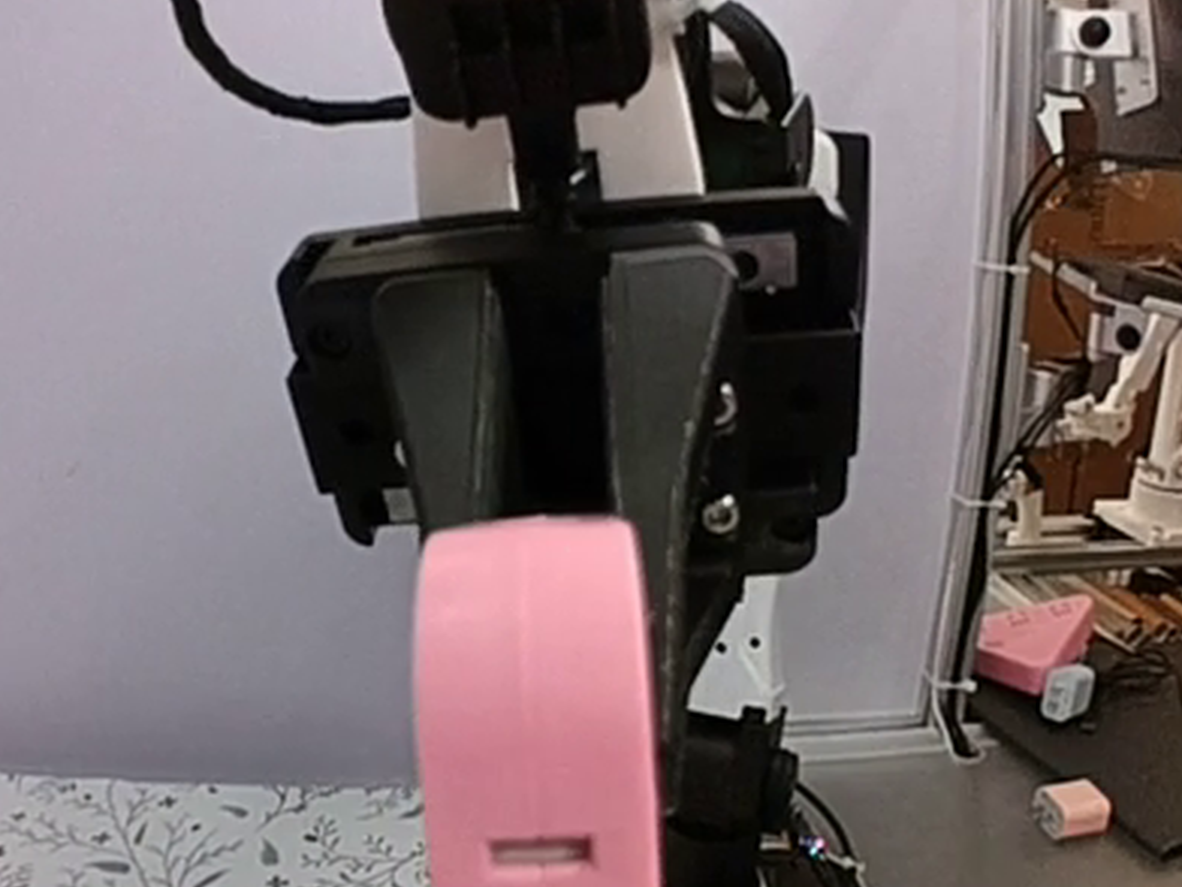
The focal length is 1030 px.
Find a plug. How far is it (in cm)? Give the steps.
Position in the image: (541, 831)
Endpoints: (429, 848), (658, 834)
Size in pixels = √((658 − 429)² + (848 − 834)²) = 229 px
True size ≈ 1.7 cm
Distance from the camera = focal length × true size ÷ size in pixels = 1030 × 1.7 ÷ 229 = 7.6 cm
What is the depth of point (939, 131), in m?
0.695
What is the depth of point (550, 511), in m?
0.184
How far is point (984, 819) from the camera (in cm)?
68.0
